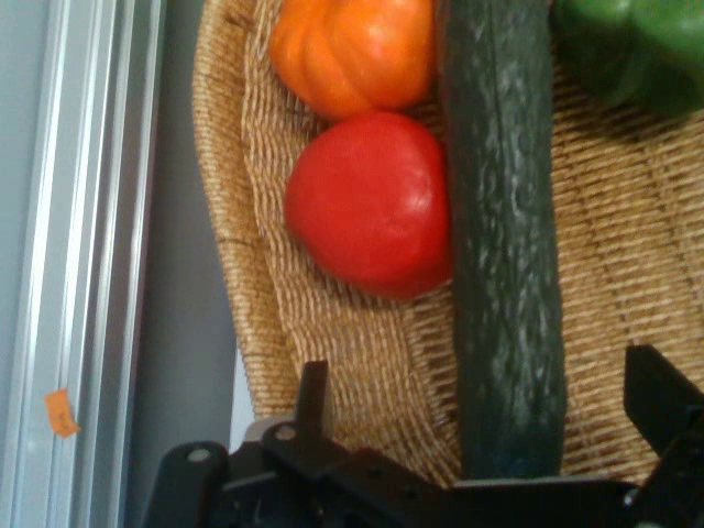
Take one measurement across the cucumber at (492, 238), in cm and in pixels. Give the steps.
True span ≈ 3.2 cm
Endpoints: (454, 240), (555, 236)
Span in the image = √((555 - 454)² + (240 - 236)²) = 101 px
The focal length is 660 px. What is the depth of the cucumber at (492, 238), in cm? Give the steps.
Distance = focal length · true span / span in the image = 660 · 3.2 / 101 = 20.9 cm
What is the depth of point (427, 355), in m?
0.28
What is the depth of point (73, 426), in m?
0.44
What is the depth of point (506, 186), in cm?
21.2
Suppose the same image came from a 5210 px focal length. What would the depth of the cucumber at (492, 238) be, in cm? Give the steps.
Distance = focal length · true span / span in the image = 5210 · 3.2 / 101 = 165.1 cm
